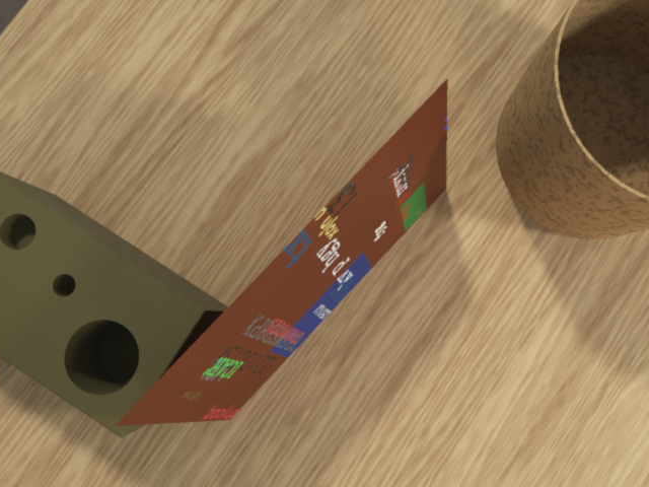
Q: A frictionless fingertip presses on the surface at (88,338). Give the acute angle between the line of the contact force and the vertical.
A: Approx. 90°.
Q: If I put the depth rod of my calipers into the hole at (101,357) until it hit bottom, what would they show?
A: Approx. 3.5 centimeters.
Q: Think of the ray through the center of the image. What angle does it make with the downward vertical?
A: Approx. 7°.
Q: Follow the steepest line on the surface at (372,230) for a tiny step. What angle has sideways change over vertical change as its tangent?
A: Approx. 11°.
